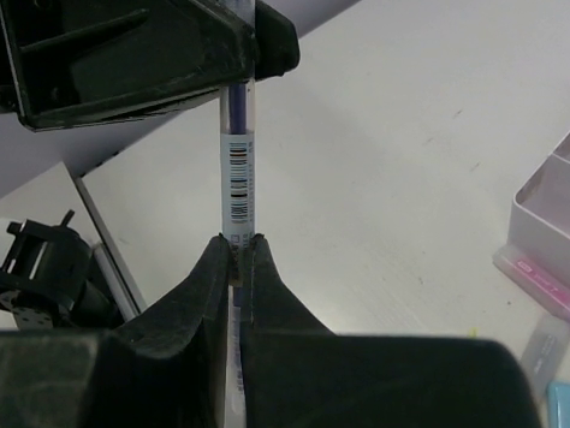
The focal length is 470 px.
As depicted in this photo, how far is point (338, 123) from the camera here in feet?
2.028

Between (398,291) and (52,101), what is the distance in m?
0.383

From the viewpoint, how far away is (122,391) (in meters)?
0.042

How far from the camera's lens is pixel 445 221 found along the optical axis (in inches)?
19.58

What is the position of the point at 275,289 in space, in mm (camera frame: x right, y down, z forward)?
(-2, 16, 101)

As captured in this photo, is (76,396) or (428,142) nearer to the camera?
(76,396)

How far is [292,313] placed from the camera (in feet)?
0.288

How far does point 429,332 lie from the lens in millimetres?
436

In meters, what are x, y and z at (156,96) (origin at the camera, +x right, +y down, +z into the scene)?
(-0.037, -0.034, 0.133)

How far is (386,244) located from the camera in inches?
19.60

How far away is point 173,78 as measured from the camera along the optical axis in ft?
0.422

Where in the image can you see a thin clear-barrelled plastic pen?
(239, 144)

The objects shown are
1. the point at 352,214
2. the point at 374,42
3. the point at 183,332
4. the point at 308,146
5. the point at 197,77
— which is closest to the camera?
the point at 183,332

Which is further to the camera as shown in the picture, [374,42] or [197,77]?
[374,42]

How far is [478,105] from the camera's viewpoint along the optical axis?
1.901ft

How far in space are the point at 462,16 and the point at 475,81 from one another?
0.479 feet

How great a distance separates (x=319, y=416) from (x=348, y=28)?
77.5cm
